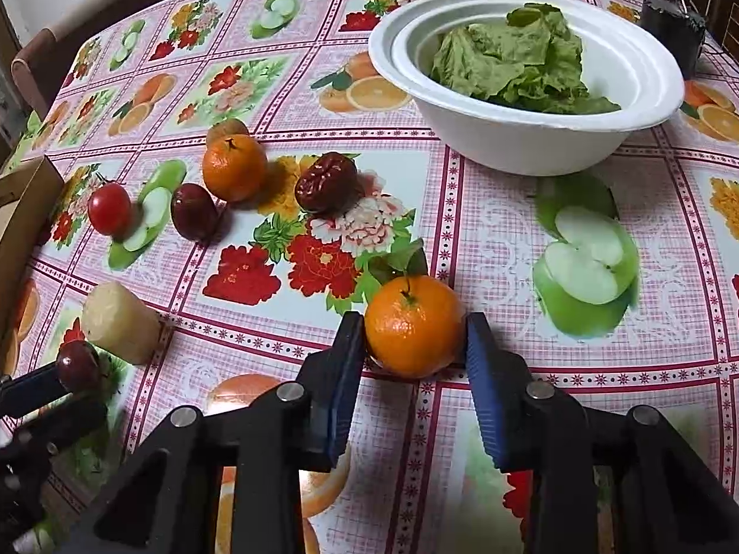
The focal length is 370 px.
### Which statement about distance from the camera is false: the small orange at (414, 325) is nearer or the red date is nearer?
The red date is nearer

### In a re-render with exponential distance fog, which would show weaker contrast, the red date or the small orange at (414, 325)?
The red date

